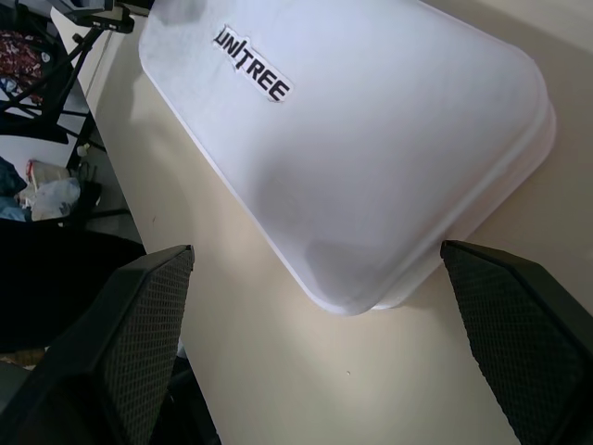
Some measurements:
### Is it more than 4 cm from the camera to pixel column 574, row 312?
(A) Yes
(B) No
A

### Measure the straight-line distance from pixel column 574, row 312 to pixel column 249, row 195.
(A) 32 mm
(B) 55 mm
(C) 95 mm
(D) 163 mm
C

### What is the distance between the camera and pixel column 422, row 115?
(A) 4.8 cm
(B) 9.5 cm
B

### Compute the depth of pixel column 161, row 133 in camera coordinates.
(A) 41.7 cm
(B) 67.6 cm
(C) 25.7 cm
C

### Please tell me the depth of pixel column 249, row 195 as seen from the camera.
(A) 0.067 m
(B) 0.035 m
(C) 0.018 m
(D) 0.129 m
D

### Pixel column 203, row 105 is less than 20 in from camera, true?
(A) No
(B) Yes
B

